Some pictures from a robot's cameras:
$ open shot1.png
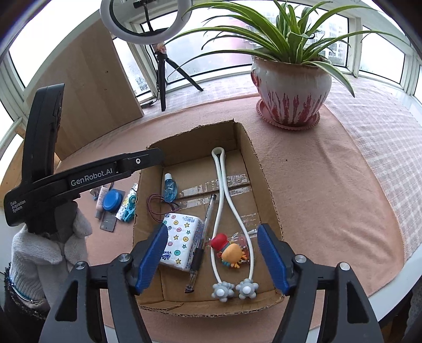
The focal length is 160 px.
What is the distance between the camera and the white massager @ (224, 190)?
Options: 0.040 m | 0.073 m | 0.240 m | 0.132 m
0.240 m
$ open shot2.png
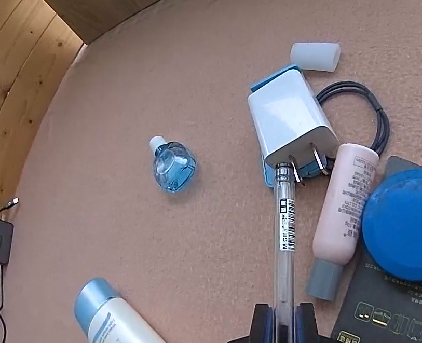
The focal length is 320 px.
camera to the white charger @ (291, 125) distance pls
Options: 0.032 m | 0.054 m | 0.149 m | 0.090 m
0.149 m
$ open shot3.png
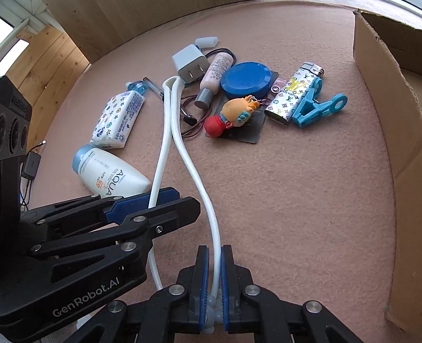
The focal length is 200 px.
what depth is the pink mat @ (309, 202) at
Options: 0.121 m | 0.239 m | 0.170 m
0.121 m
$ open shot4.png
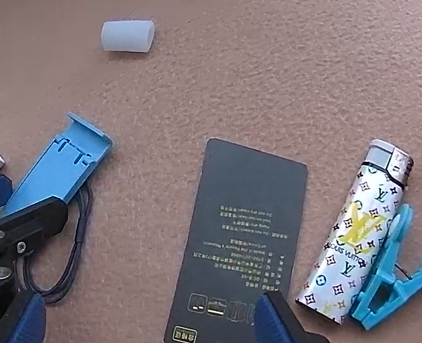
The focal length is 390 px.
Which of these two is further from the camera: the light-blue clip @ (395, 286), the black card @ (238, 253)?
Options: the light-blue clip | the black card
the black card
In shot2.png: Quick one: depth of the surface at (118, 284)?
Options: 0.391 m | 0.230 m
0.230 m
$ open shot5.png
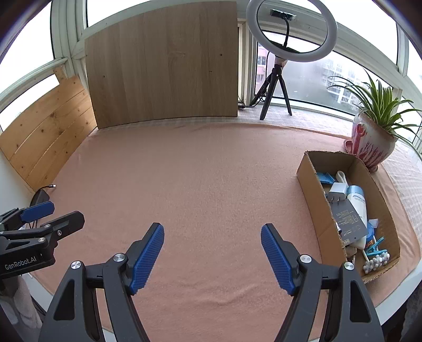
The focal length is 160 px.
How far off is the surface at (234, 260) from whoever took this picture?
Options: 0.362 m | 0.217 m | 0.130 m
0.217 m
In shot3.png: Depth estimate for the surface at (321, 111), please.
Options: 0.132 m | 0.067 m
0.132 m
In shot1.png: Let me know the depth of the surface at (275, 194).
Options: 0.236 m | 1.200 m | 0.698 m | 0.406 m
0.236 m
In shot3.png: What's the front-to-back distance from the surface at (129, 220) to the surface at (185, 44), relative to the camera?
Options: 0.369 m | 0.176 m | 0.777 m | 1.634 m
0.176 m
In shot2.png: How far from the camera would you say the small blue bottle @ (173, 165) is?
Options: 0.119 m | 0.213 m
0.213 m
